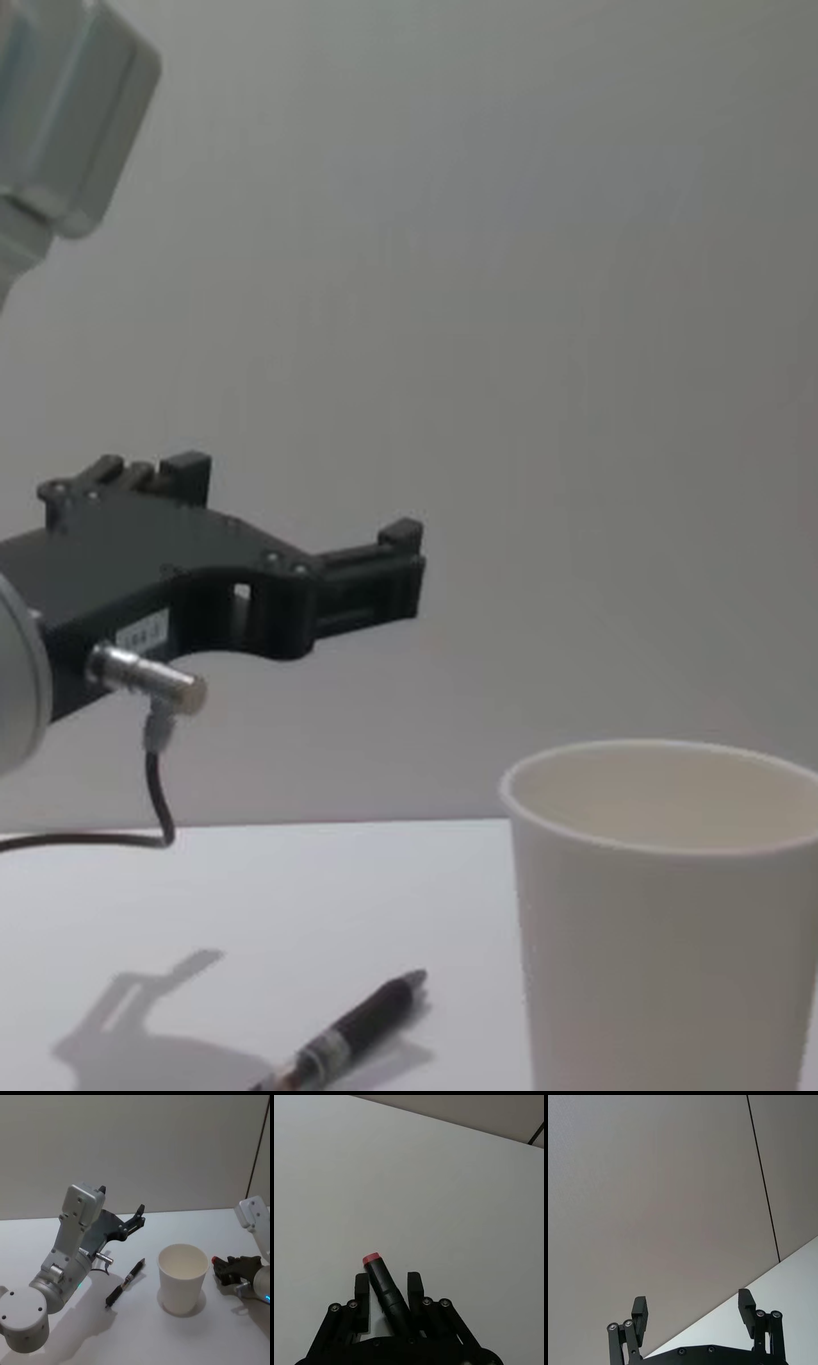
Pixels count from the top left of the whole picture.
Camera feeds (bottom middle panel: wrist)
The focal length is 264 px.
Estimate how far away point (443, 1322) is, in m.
0.135
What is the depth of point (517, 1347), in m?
0.180
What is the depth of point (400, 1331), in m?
0.151
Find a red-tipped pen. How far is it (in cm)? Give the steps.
Position in the image: (377, 1272)
Edge pixels: (379, 1302), (400, 1292)
Apparent size = sqrt((400 - 379)^2 + (1302 - 1292)^2) = 23 px
Physical size ≈ 1.5 cm
Depth = focal length * physical size / apparent size = 264 * 1.5 / 23 = 17.2 cm
